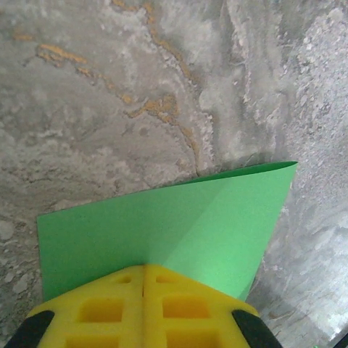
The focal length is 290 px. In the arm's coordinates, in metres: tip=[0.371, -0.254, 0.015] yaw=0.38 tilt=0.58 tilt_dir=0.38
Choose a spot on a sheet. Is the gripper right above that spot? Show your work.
Sheet: at (191, 225)
Where the gripper would land: (139, 280)
Error right in the picture: about 0.018 m
Error up in the picture: about 0.016 m
Picture right, in the arm's axes = (cos(yaw), sin(yaw)) = (cos(0.38), sin(0.38)) = (0.929, 0.371)
Picture up, in the arm's axes = (-sin(yaw), cos(yaw)) = (-0.371, 0.929)
Move = error right * picture right + error up * picture up = 0.018 * (0.929, 0.371) + 0.016 * (-0.371, 0.929) = (0.011, 0.022) m
Goal = tip + move = (0.371, -0.254) + (0.011, 0.022) = (0.382, -0.232) m
Length of the move = sqrt(0.011^2 + 0.022^2) = 0.025 m
Lined up (within 0.02 m)? 0.025 >= 0.02, so no
